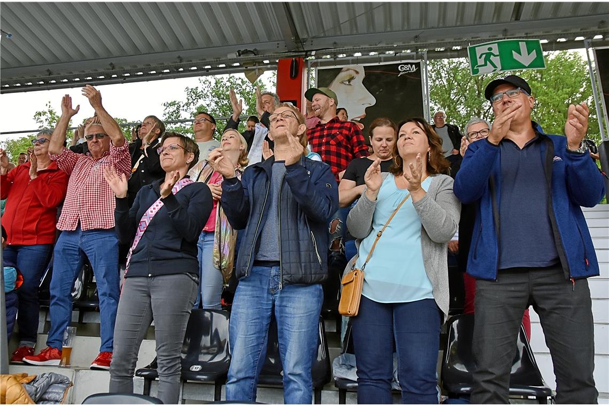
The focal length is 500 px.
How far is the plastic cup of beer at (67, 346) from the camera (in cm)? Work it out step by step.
Edges: (70, 326), (63, 367)
Physical span ≈ 29.4 cm
Apparent span = √((70 - 63)² + (367 - 326)²) = 42 px
Distance = focal length · physical span / apparent span = 500 · 29.4 / 42 = 350.0 cm
